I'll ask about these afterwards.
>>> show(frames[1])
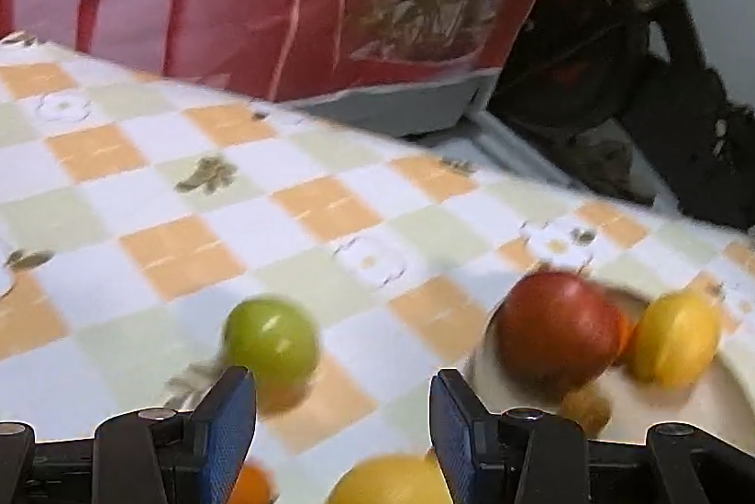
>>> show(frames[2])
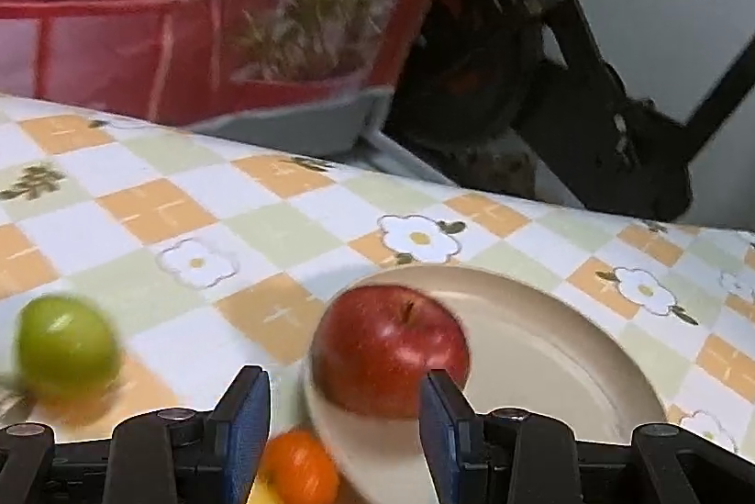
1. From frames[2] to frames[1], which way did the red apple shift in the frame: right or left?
Right.
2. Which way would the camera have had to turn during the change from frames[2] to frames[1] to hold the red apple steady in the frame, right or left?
Right.
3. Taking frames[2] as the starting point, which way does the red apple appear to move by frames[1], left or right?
Right.
